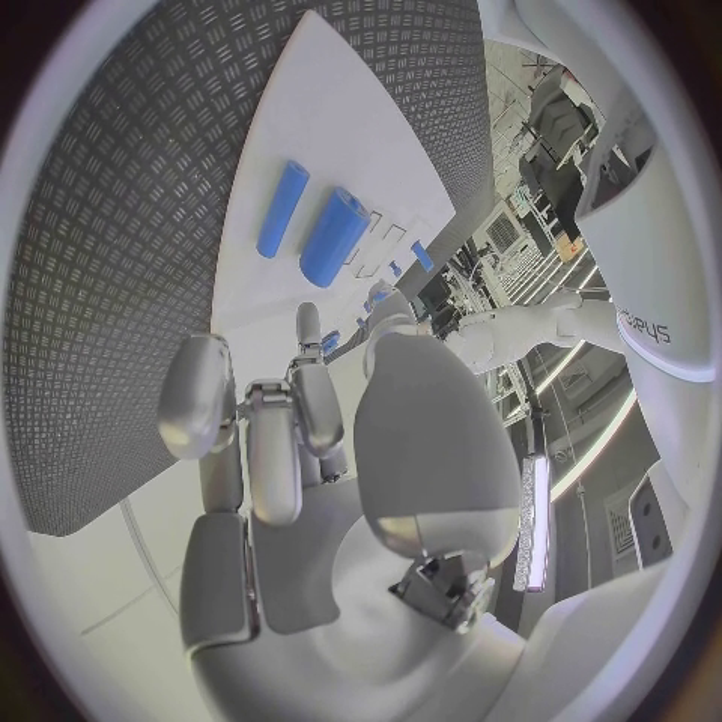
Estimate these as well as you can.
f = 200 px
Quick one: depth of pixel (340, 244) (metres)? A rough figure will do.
0.14 m
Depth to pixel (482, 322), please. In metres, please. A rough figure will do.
0.40 m
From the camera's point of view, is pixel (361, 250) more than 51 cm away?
No
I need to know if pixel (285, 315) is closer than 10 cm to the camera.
No
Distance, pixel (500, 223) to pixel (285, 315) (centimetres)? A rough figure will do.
243 cm
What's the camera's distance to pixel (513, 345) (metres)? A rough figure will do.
0.37 m
